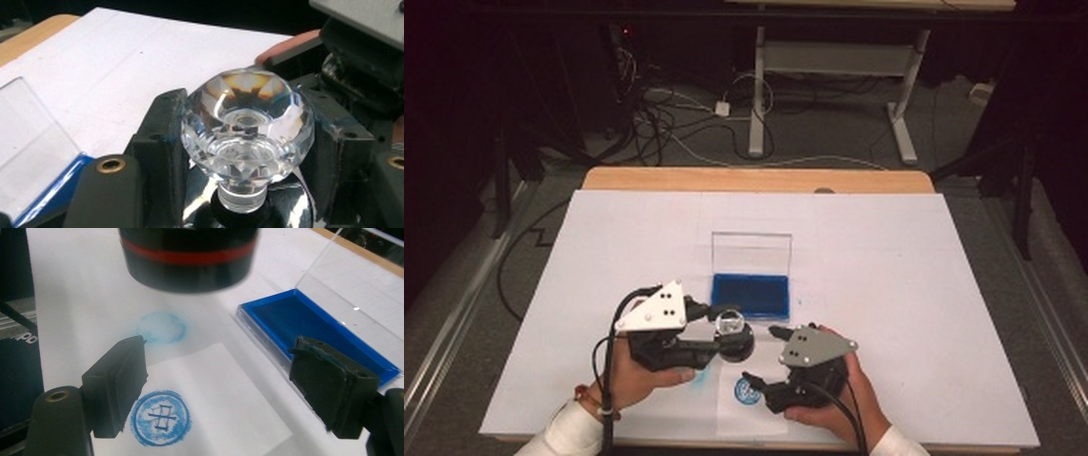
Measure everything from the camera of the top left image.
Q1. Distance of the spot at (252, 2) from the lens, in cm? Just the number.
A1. 77.9

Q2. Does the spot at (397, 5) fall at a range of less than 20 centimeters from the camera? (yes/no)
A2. yes

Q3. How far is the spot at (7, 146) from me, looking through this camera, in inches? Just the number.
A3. 10.3

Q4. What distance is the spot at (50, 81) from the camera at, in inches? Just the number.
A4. 16.9

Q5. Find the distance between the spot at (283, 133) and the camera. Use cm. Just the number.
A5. 7.9

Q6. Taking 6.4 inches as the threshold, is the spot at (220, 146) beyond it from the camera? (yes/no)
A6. no

